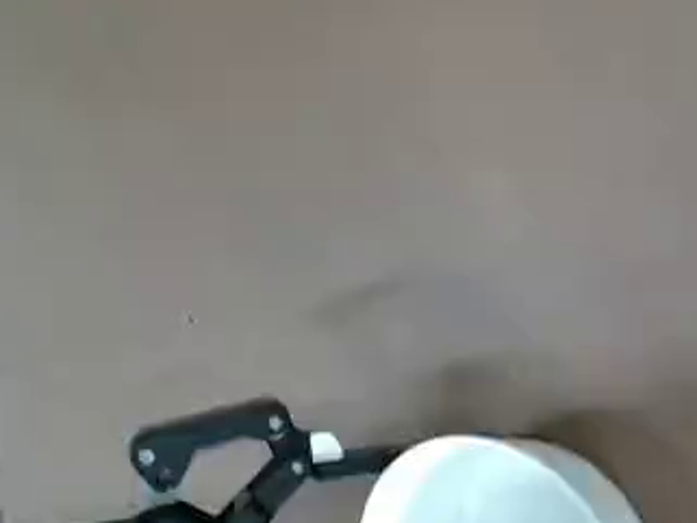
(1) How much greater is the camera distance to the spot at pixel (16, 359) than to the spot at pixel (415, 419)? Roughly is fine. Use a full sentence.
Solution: Relative to the spot at pixel (415, 419), the spot at pixel (16, 359) is further back by 247 mm.
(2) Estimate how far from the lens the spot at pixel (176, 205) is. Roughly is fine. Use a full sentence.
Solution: From where the picture was taken, the spot at pixel (176, 205) is about 470 mm away.
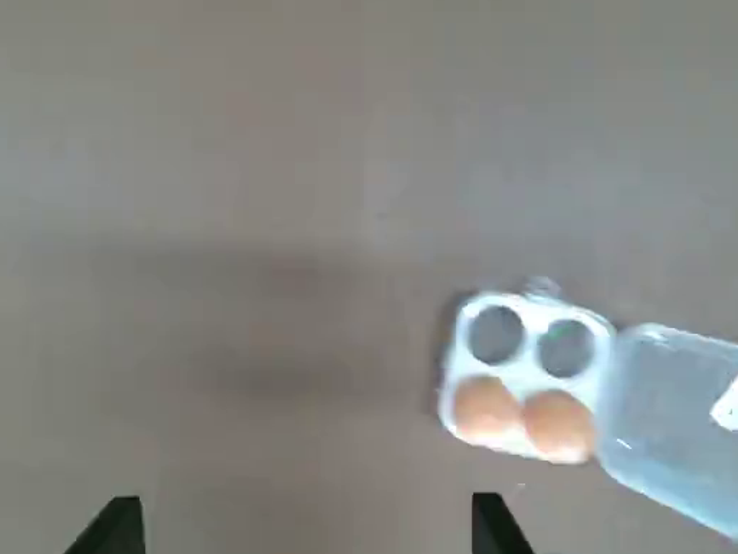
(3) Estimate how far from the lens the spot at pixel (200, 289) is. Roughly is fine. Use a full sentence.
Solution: From where the picture was taken, the spot at pixel (200, 289) is about 416 mm away.
